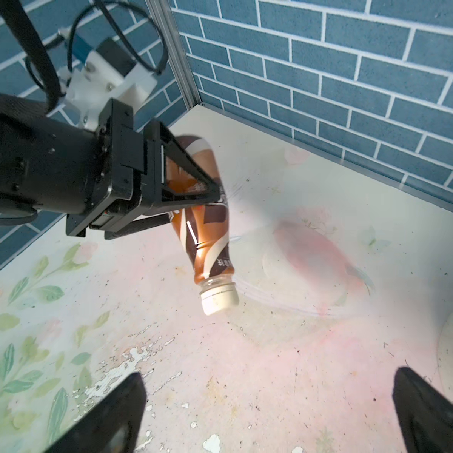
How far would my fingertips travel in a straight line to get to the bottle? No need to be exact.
17 cm.
